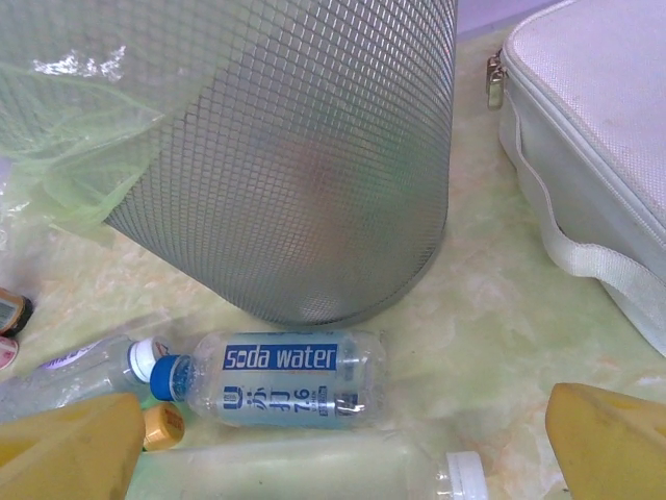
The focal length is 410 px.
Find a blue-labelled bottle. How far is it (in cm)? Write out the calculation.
Location: (313, 379)
Edges: (267, 333), (267, 424)
Apparent size = 424 − 333 = 91 px
True size ≈ 5.4 cm
Depth = focal length × true size ÷ apparent size = 410 × 5.4 ÷ 91 = 24.3 cm
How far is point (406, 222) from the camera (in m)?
0.231
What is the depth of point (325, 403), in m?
0.229
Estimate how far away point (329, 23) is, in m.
0.110
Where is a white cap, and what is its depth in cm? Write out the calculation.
Location: (465, 469)
Edges: (451, 479), (483, 474)
Apparent size = √((483 − 451)² + (479 − 474)²) = 32 px
True size ≈ 1.6 cm
Depth = focal length × true size ÷ apparent size = 410 × 1.6 ÷ 32 = 20.5 cm
